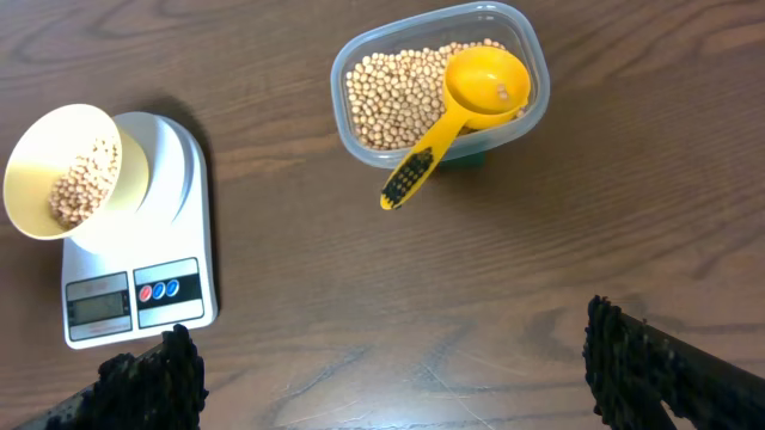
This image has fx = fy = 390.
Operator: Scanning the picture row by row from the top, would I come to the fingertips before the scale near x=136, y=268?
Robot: no
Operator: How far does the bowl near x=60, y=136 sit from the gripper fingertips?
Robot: approx. 400 mm
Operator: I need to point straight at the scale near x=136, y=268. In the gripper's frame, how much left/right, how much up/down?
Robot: left by 227 mm, down by 125 mm
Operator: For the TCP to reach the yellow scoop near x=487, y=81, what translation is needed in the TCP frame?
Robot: right by 83 mm, up by 39 mm, forward by 247 mm
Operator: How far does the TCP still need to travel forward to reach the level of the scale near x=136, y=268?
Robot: approx. 231 mm
